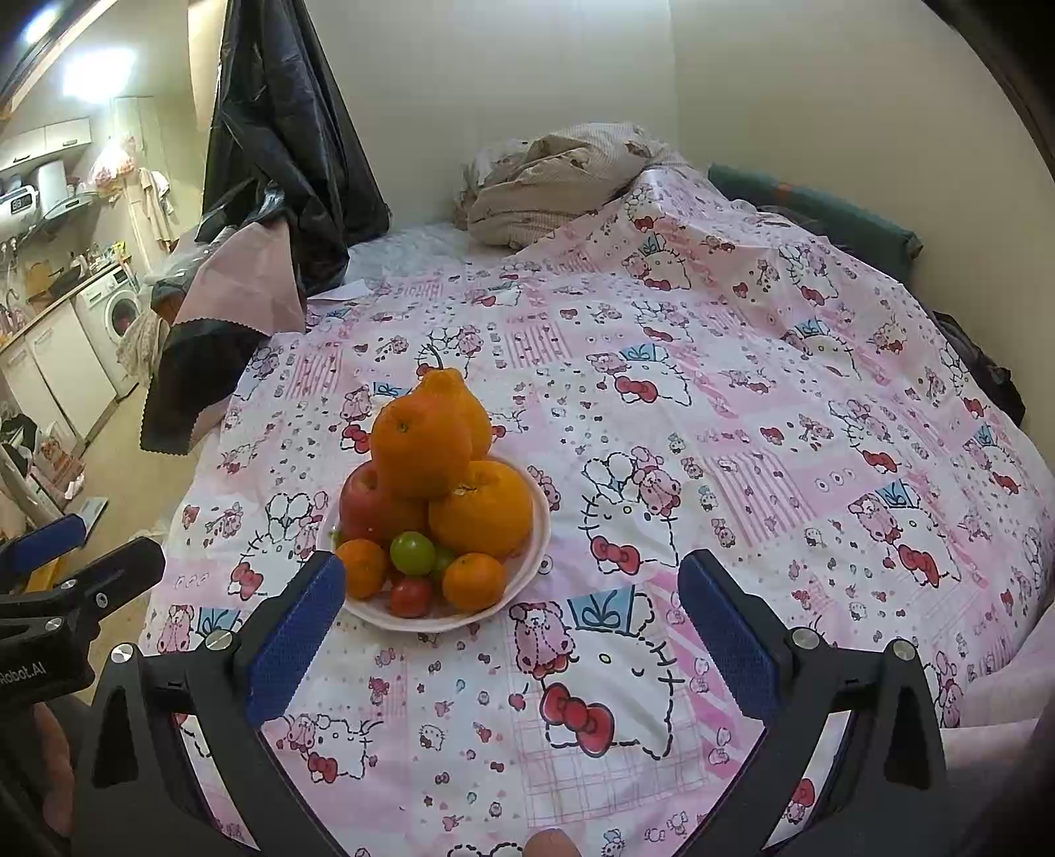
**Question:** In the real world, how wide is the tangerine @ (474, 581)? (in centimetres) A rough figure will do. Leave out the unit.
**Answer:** 4

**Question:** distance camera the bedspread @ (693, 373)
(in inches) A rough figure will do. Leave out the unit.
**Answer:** 19

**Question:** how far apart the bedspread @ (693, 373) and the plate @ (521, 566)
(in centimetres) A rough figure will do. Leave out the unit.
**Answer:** 33

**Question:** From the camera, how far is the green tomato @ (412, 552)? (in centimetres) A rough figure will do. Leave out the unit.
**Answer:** 27

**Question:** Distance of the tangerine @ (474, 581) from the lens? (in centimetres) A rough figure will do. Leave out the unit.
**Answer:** 26

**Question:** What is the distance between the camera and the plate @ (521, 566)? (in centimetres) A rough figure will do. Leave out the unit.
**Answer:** 30

